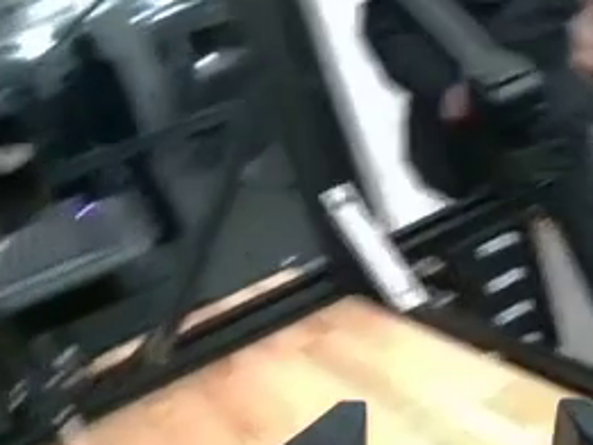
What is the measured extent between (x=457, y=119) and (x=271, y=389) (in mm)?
403

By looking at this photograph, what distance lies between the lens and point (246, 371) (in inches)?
26.99

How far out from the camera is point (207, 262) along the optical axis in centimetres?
71.8

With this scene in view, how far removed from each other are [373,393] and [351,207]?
237 mm

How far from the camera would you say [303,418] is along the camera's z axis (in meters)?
0.56

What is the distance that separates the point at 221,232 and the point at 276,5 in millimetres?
216

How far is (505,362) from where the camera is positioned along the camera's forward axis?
0.53 m

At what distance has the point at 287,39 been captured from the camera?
72.0cm

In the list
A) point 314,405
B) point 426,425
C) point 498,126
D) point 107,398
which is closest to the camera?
point 426,425

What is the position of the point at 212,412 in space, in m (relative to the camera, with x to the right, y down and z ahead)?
(-0.071, 0.162, 0.629)

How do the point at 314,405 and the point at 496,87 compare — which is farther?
the point at 496,87

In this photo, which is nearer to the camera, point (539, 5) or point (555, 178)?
point (539, 5)

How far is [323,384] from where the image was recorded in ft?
1.97

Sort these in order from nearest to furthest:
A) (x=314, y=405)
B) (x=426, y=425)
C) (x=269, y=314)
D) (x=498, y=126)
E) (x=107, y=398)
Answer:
(x=426, y=425), (x=314, y=405), (x=107, y=398), (x=269, y=314), (x=498, y=126)

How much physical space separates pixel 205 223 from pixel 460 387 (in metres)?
0.31

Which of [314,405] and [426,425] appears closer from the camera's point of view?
[426,425]

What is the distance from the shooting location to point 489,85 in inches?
30.91

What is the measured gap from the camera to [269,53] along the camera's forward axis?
0.72m

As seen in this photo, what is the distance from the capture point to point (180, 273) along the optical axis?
0.72 m

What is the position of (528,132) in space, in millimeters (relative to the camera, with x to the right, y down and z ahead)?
(265, -103, 827)

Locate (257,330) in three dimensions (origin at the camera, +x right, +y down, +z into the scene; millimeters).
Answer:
(-38, 110, 752)

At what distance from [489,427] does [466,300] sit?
0.37m

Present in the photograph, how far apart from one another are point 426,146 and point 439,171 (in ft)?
0.12
